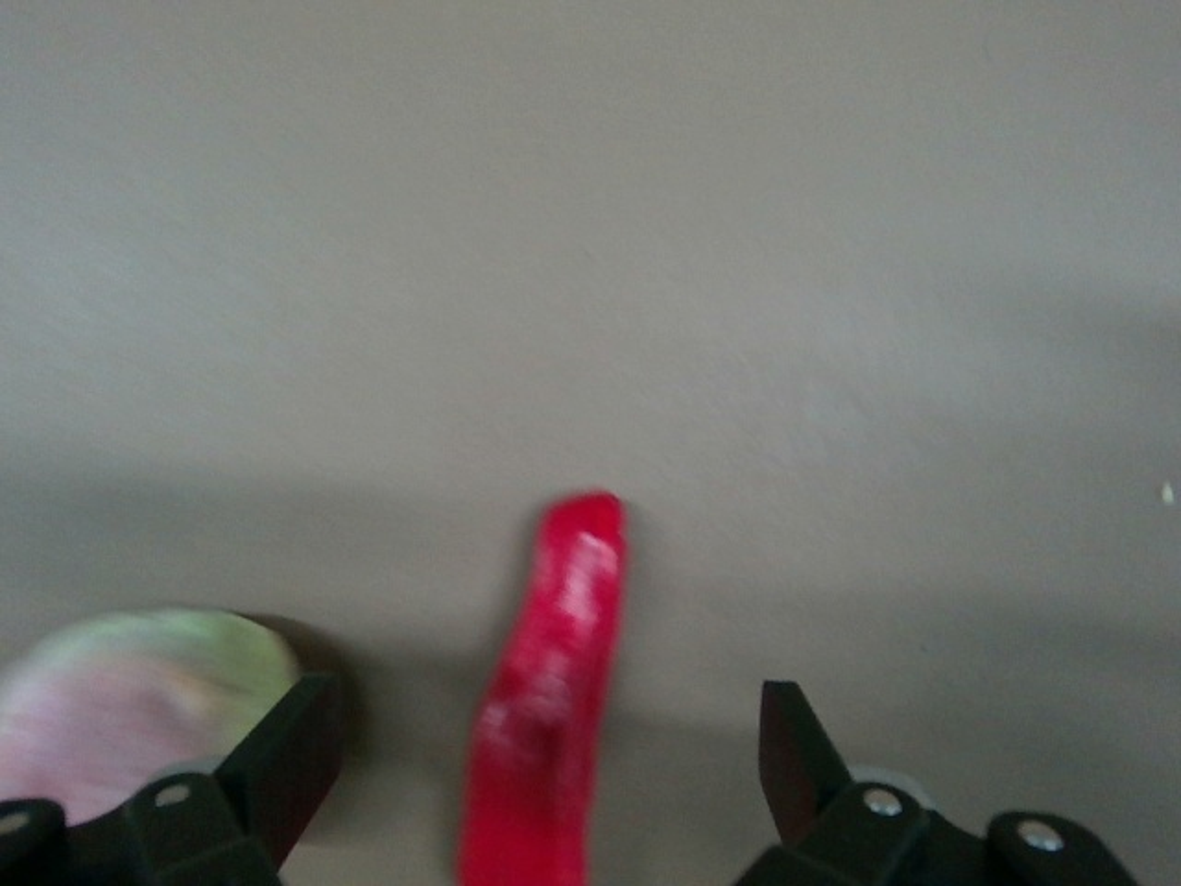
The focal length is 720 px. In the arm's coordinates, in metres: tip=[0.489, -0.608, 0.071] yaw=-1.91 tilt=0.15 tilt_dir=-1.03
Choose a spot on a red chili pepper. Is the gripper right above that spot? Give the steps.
Red chili pepper: at (548, 693)
Where the gripper would land: (546, 669)
Gap right in the picture ≈ 0.000 m
Gap up in the picture ≈ -0.007 m
Picture right, in the arm's axes = (cos(yaw), sin(yaw)) = (cos(-1.91), sin(-1.91)) = (-0.333, -0.943)
Picture up, in the arm's axes = (-sin(yaw), cos(yaw)) = (0.943, -0.333)
Move = gap right × picture right + gap up × picture up = 0.000 × (-0.333, -0.943) + (-0.007) × (0.943, -0.333) = (-0.007, 0.002) m
New position = tip + move = (0.489, -0.608) + (-0.007, 0.002) = (0.482, -0.606) m
Distance to move = √((-0.007)² + 0.002²) = 0.007 m
Lined up (within 0.02 m)? 0.007 < 0.02, so yes
